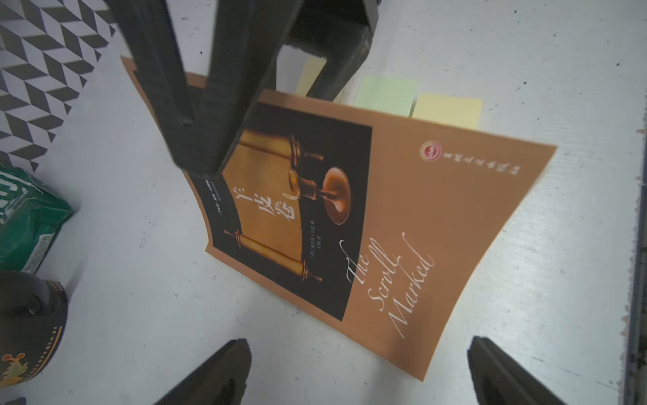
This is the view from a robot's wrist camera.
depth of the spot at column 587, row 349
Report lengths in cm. ~13.6 cm.
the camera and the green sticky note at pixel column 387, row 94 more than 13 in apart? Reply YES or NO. NO.
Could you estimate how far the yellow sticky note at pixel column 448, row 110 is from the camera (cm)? ~19.3 cm.
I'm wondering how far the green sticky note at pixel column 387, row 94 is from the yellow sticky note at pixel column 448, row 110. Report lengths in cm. ~5.6 cm.
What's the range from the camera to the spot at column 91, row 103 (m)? ~0.361 m.
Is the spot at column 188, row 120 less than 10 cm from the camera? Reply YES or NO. YES.
